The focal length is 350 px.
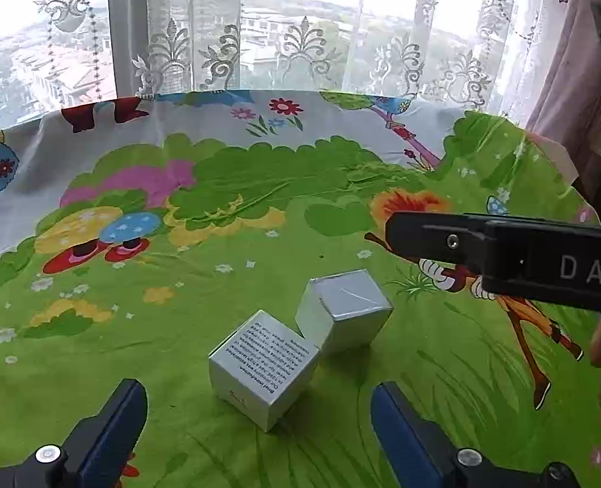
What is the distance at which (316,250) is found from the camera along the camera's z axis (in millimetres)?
293

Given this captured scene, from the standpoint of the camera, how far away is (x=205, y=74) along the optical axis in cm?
42.0

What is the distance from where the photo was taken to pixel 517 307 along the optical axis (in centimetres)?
27.9

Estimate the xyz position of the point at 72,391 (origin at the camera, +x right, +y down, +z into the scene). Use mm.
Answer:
(-135, 86, 162)

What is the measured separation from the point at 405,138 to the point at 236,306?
362mm

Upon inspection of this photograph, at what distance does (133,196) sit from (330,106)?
0.30 meters

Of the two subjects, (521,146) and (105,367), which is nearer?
(105,367)

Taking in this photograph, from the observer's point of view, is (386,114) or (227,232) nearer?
(227,232)

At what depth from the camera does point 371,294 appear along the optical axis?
206 millimetres

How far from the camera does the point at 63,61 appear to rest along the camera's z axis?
34.9cm

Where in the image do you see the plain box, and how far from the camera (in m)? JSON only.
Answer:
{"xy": [343, 311], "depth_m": 0.190}

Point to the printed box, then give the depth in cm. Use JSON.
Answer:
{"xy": [263, 370], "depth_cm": 15.6}

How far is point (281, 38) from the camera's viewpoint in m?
0.44

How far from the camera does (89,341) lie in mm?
192

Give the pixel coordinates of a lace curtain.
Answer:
(206, 10)

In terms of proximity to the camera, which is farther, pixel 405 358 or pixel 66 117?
pixel 66 117

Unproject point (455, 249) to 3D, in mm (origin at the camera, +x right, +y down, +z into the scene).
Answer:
(58, 1, 122)

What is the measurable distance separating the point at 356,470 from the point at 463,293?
0.18m

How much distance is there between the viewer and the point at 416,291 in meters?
0.27

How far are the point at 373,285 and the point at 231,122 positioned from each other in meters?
0.28
